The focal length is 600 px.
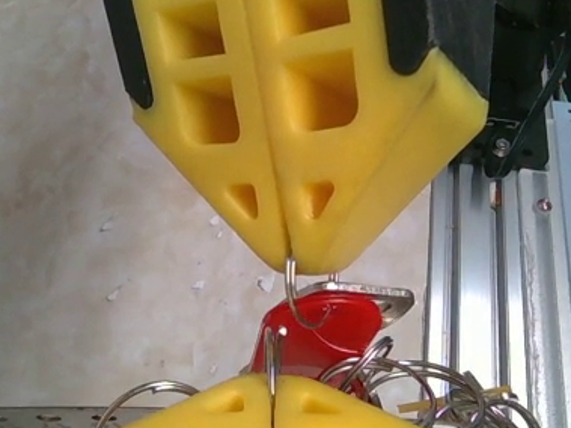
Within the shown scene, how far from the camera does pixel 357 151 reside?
3.18 inches

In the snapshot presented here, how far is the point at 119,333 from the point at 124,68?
0.972ft

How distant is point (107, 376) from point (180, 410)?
0.294 metres

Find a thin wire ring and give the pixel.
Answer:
(293, 288)

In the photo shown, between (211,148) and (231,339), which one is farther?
(231,339)

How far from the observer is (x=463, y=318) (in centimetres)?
37.1

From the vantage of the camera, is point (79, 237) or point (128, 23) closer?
point (128, 23)

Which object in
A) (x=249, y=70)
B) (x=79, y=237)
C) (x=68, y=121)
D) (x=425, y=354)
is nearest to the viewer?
(x=249, y=70)

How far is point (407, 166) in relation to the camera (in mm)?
86

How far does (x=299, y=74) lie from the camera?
0.269 ft

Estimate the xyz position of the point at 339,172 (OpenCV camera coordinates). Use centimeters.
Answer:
(0.8, -0.6, 8.3)

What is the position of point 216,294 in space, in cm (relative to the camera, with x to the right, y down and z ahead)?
(-4.4, 5.1, 37.7)

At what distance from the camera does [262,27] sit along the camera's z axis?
3.15 inches

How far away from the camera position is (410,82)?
74 mm

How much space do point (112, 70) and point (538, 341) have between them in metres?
0.369

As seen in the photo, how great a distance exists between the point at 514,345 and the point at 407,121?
0.325 m

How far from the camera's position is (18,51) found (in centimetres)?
48.4

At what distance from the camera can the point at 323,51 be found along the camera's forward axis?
0.254 ft
